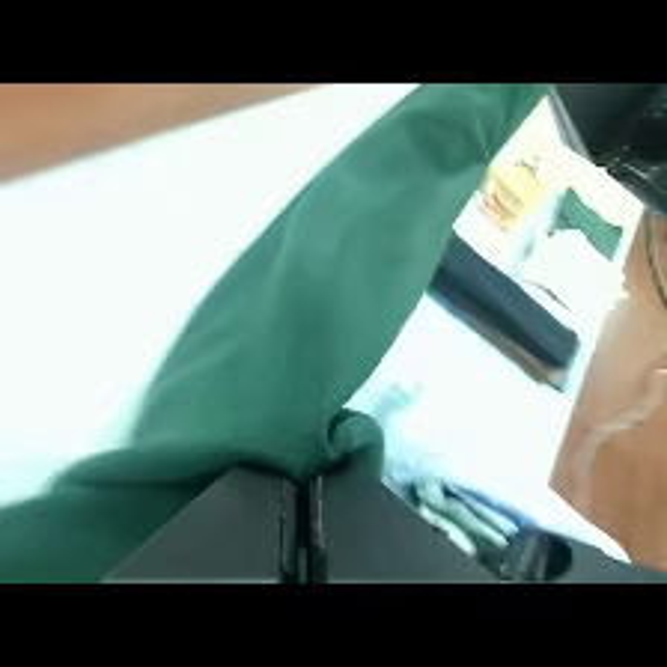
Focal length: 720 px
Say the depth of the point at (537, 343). 129.0 centimeters
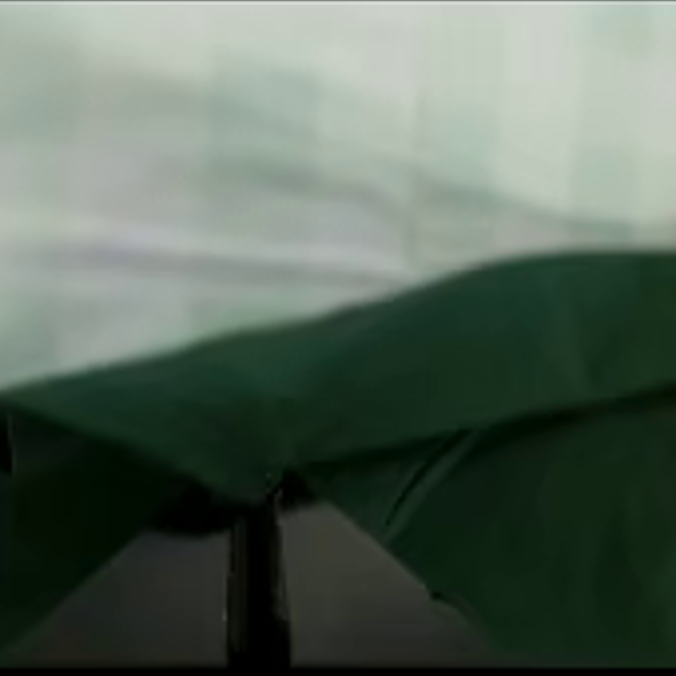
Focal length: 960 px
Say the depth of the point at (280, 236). 29.1 centimeters
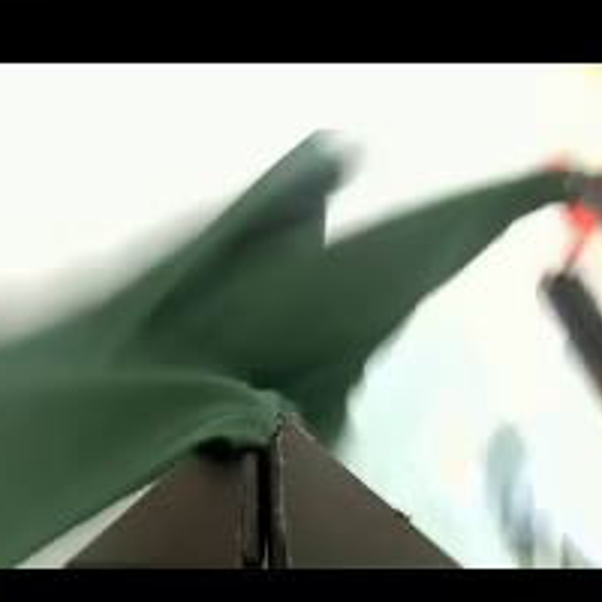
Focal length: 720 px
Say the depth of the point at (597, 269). 157.4 centimeters
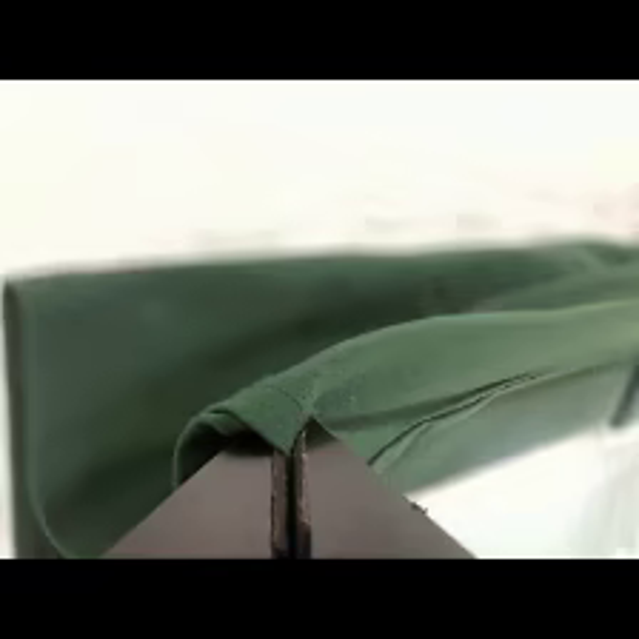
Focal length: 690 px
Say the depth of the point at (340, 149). 28.4 centimeters
